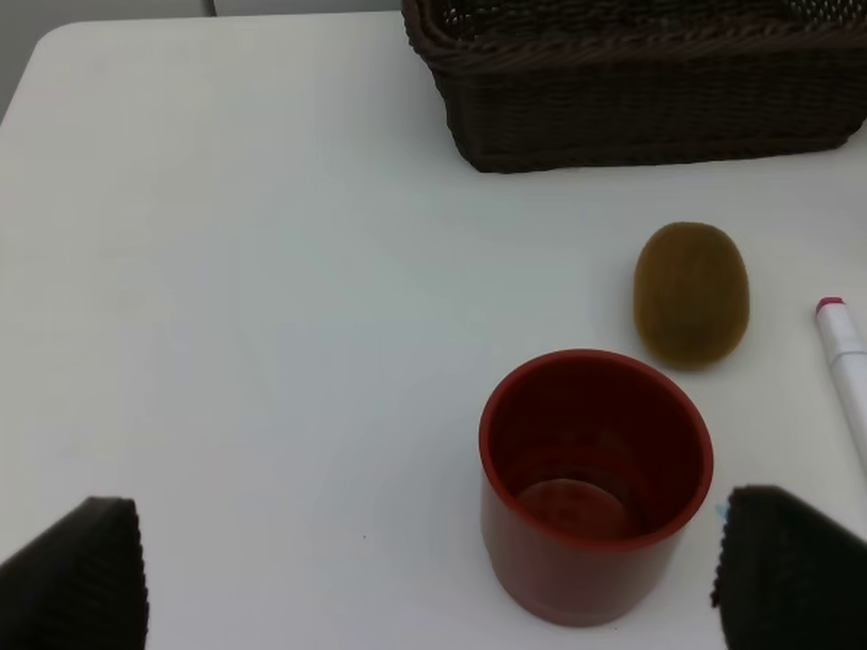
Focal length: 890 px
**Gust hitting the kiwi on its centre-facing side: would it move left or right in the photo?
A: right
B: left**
A: right

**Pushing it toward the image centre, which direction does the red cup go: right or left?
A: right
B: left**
B: left

